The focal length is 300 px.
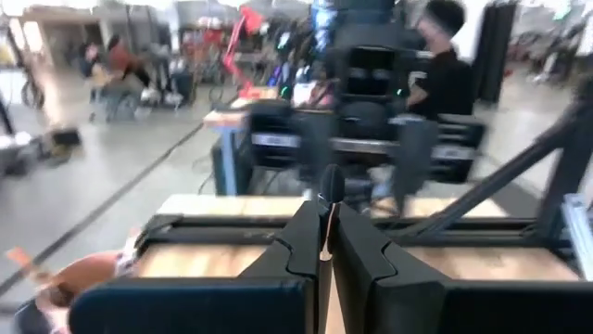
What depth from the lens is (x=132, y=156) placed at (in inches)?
131.65

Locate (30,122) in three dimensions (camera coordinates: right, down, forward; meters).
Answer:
(-3.427, -0.592, 3.793)

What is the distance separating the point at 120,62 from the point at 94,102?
0.73m

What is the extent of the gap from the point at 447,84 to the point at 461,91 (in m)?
0.09

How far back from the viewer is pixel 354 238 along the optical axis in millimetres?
76

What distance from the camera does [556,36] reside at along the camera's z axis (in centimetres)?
483.1

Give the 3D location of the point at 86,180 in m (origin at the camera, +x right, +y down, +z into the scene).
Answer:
(-1.979, 0.104, 2.779)

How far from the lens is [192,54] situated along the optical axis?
504.1 centimetres

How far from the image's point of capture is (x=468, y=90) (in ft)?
4.97

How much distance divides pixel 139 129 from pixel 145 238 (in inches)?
168.04

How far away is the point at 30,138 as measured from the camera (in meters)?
3.24

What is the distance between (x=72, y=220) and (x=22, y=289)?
0.69 m

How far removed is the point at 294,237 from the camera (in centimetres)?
7.7

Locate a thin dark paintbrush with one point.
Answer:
(332, 186)

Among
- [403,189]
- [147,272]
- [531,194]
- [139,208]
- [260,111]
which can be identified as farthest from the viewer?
[531,194]

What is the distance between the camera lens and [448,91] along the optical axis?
151.6cm

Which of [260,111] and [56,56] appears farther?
[56,56]

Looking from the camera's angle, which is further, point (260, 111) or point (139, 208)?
point (139, 208)
